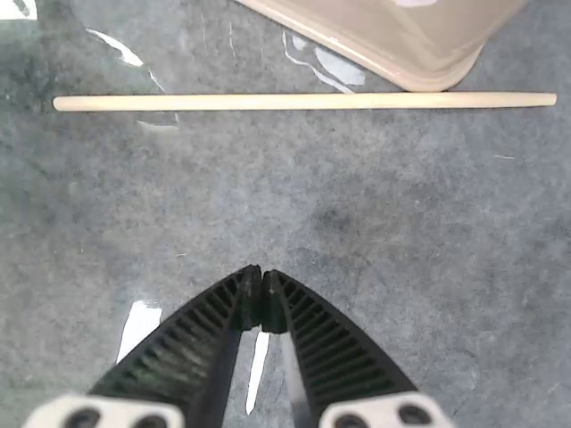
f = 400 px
Query: i need the depth for point (244, 95)
Reply in plain English.
Result: Maybe 163 mm.
Query: Estimate the distance from the camera to the crosswise chopstick at (303, 102). Reply in plain English.
Result: 161 mm or so.
Query: What is the Euclidean distance between the crosswise chopstick at (303, 102) and point (244, 95)? Reply in plain English.
Result: Just about 24 mm.
Query: Give the 3D distance separating point (177, 228) and point (81, 225). Reply in plain English.
Result: I get 41 mm.
Query: How far is point (428, 320) from me, looking through this camera? Reply in plain English.
Result: Its depth is about 157 mm.
Query: Compute the norm of the vector from point (441, 232) to point (428, 320). Reply in plain English.
Result: ~35 mm
